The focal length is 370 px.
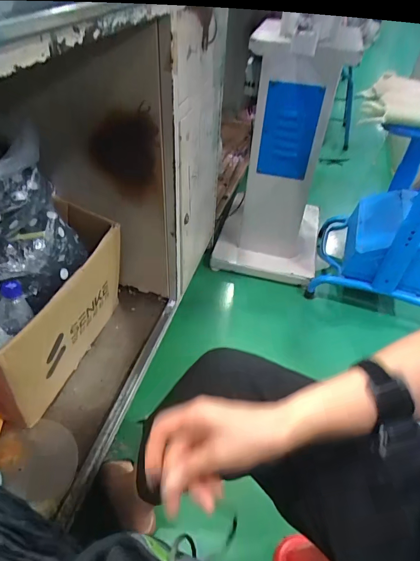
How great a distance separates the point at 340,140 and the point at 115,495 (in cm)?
261.6

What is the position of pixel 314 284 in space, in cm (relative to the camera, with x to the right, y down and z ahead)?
(34.2, 1.4, 119.9)

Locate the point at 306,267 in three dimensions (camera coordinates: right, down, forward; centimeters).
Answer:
(33.7, -4.5, 127.0)

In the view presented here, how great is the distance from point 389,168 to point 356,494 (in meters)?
2.570

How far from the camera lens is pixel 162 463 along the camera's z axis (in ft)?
1.074

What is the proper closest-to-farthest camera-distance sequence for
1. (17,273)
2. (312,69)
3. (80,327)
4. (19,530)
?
(19,530), (17,273), (80,327), (312,69)

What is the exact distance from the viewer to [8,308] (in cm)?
64.3

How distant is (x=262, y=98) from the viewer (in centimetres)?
106.2

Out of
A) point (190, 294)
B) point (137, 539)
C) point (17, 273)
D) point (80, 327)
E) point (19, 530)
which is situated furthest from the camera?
point (190, 294)

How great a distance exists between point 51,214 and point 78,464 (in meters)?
0.504

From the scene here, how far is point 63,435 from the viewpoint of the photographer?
0.770m

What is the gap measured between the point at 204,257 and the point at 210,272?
67mm

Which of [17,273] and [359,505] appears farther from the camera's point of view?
[17,273]

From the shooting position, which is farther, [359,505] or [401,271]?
[401,271]

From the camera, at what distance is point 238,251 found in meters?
1.358

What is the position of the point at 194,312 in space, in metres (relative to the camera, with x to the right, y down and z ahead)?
(-0.055, 0.111, 1.269)

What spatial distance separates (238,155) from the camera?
1.934 meters

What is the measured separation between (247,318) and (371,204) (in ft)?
1.980

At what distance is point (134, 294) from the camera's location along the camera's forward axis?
105.7 cm

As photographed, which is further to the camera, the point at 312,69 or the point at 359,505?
the point at 312,69

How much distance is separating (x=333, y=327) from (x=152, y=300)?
2.075 feet

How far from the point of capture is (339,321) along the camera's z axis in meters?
1.253

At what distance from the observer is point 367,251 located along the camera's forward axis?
1178 mm
